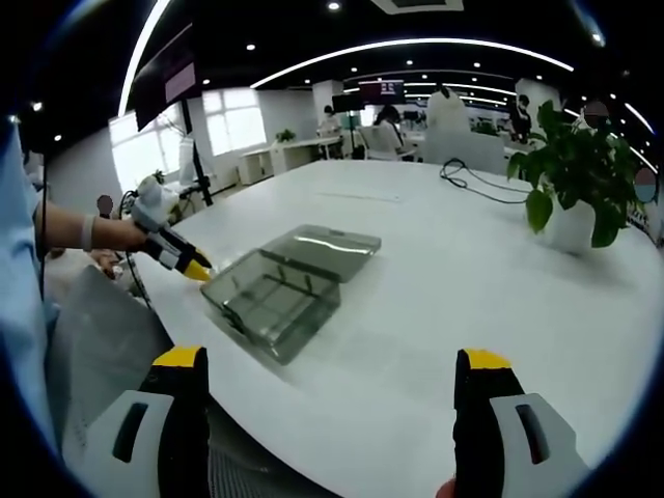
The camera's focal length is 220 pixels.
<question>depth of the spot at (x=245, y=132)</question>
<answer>Around 451 centimeters.</answer>
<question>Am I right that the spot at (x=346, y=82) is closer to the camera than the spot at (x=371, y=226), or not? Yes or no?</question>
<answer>No.</answer>
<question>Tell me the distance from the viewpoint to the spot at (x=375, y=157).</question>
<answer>Around 216 centimeters.</answer>
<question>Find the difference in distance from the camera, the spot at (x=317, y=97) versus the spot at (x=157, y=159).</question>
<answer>Around 182 centimeters.</answer>
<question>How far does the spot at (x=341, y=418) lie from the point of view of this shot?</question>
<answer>Around 15 centimeters.</answer>
